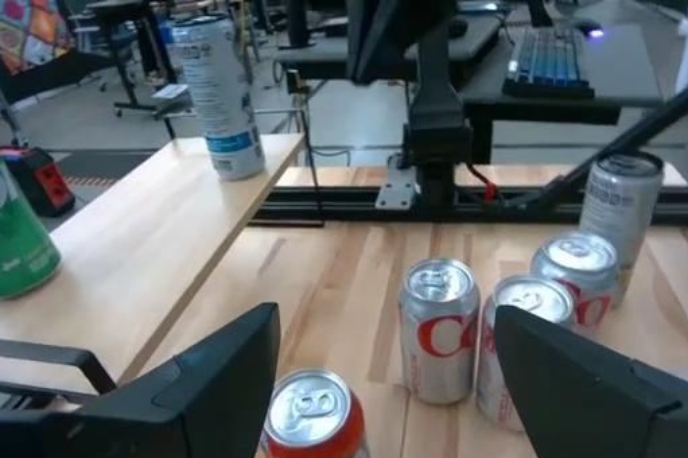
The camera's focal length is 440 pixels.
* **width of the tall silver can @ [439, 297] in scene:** 6 centimetres.
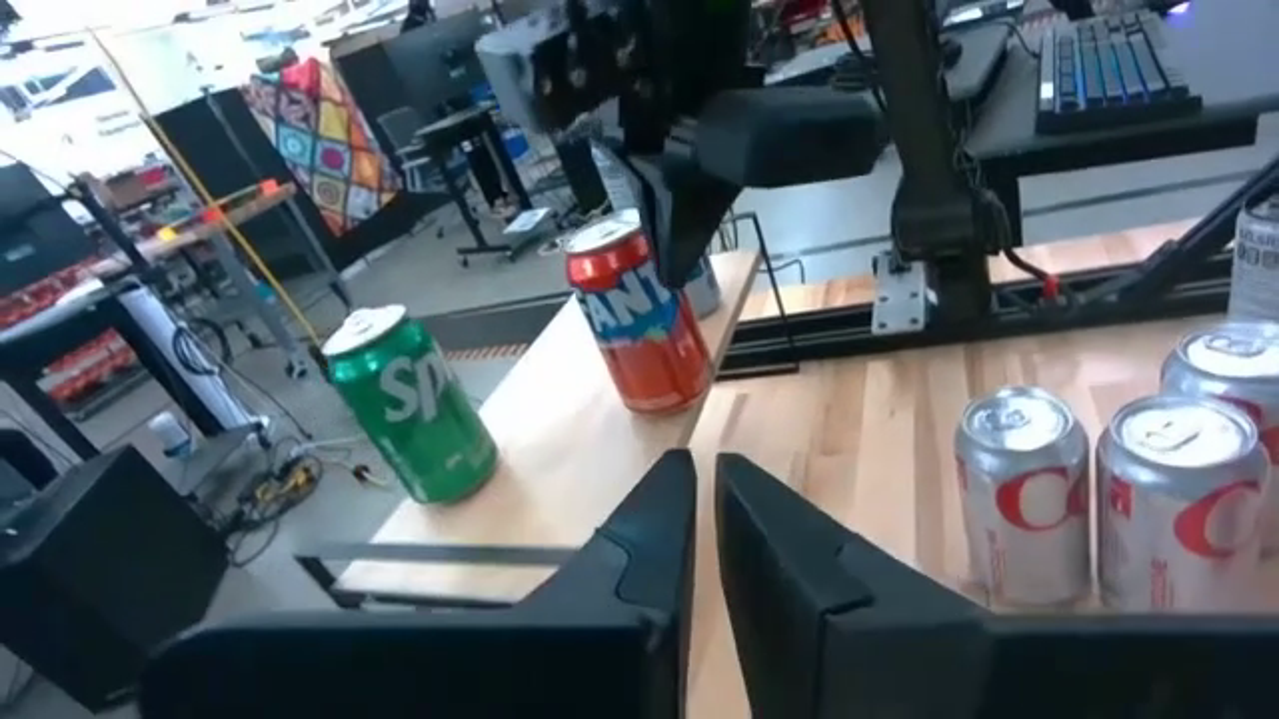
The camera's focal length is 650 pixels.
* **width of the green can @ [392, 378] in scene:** 6 centimetres.
